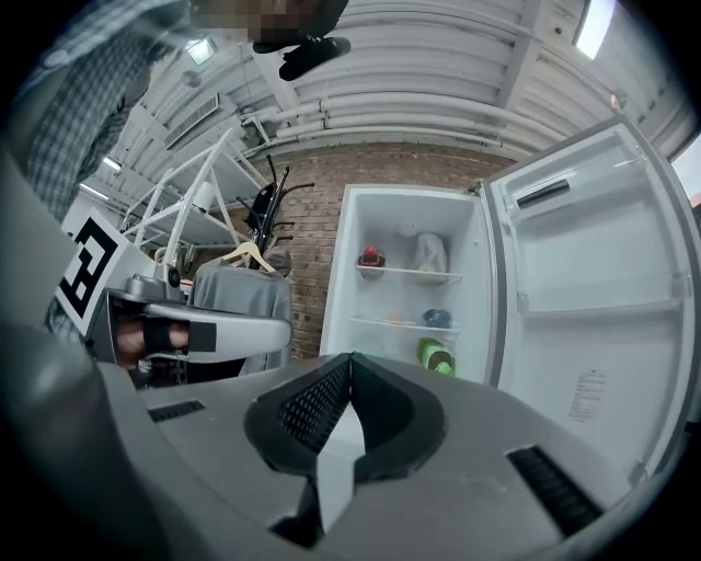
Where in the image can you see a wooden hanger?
[250,249]

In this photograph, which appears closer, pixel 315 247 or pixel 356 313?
pixel 356 313

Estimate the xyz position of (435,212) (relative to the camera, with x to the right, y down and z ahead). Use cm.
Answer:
(29.9, -23.1, 54.0)

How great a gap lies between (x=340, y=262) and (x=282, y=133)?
151.8 cm

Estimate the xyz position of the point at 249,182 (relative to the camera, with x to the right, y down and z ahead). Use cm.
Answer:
(-76.2, -69.3, 101.4)

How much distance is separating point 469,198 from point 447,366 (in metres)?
0.543

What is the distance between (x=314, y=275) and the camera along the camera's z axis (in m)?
1.076

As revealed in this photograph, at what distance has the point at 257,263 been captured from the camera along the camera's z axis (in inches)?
27.42

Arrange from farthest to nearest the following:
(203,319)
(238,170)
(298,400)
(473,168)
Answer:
(473,168) → (238,170) → (203,319) → (298,400)

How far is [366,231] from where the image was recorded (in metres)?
0.751

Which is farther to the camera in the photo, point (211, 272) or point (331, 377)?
point (211, 272)

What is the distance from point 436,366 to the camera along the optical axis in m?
0.466

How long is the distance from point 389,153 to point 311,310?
1.375 m

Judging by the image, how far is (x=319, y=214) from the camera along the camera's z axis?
46.01 inches

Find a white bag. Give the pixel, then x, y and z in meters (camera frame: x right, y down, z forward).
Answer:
(431, 252), at (0.338, -0.101, 0.670)

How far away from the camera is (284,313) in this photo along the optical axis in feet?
1.952

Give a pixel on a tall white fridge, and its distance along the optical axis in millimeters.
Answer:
(408, 287), 833 millimeters

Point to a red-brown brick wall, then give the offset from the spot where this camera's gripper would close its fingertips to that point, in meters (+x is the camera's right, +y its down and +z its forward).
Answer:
[312, 247], offset (-0.268, -0.255, 1.016)

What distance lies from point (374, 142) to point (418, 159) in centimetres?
43.9

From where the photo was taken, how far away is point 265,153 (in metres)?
1.446

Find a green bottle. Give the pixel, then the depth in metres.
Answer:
[437, 355], 0.485 metres

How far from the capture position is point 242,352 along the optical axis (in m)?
0.093
